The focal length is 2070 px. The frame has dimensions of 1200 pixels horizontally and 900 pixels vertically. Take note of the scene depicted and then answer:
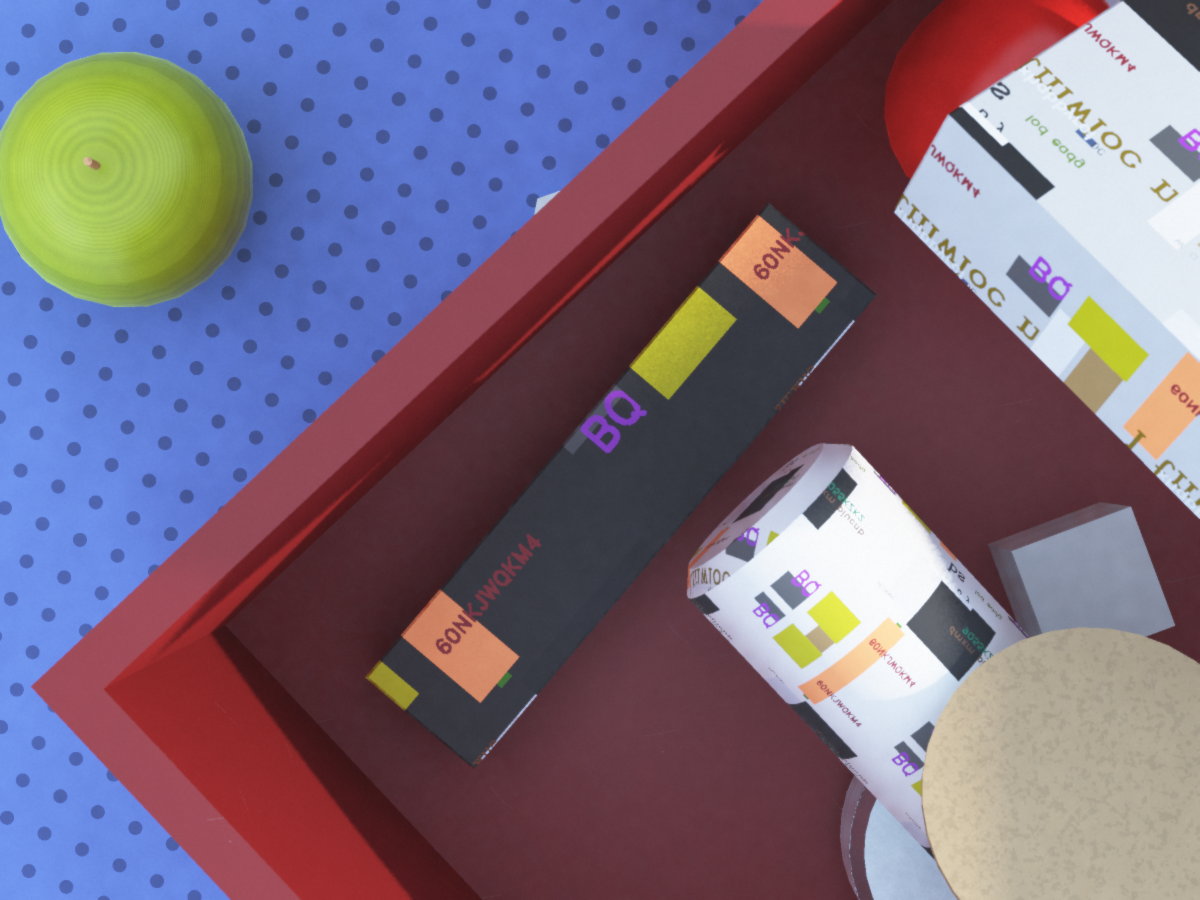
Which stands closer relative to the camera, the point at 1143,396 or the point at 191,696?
the point at 1143,396

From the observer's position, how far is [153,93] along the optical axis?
61.8 centimetres

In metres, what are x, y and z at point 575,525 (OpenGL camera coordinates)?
(-0.008, -0.023, -0.642)

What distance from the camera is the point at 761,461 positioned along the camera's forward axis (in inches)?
26.80

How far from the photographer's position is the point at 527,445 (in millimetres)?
681

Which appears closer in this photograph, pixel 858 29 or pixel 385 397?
pixel 385 397

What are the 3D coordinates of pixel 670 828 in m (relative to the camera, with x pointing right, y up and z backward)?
(0.023, -0.125, -0.682)

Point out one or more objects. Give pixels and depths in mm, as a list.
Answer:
- box [621, 485]: 642 mm

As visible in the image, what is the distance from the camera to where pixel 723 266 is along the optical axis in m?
0.641

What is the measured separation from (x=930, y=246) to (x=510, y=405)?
198mm

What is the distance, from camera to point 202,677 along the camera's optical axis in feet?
1.982

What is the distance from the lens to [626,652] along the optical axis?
0.681 meters

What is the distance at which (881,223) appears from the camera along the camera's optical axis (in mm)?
680

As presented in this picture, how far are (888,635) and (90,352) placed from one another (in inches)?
11.17

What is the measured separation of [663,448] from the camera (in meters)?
0.642

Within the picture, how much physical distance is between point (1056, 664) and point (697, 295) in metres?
0.159

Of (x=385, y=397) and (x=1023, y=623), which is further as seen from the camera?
(x=1023, y=623)

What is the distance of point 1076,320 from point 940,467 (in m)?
0.188
